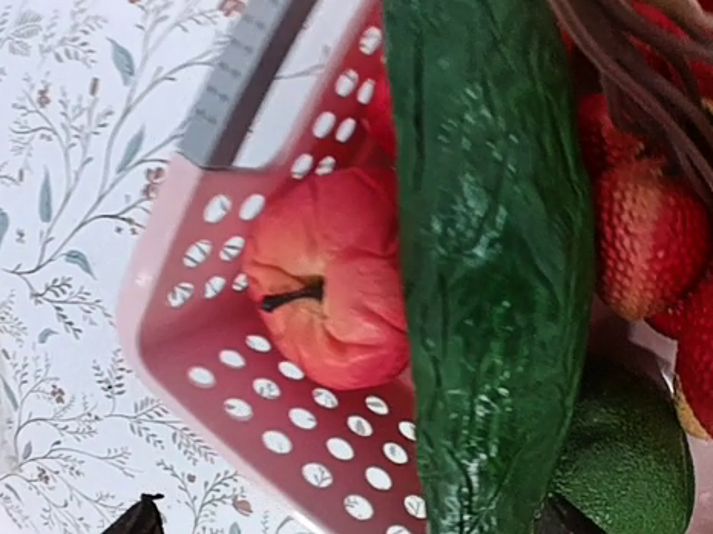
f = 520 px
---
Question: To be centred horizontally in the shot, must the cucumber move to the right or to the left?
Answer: Left

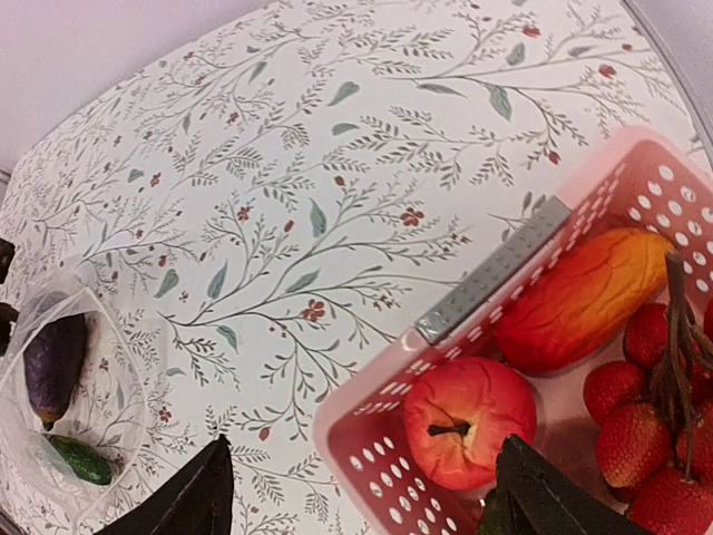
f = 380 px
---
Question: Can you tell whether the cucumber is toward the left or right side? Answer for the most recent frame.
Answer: Left

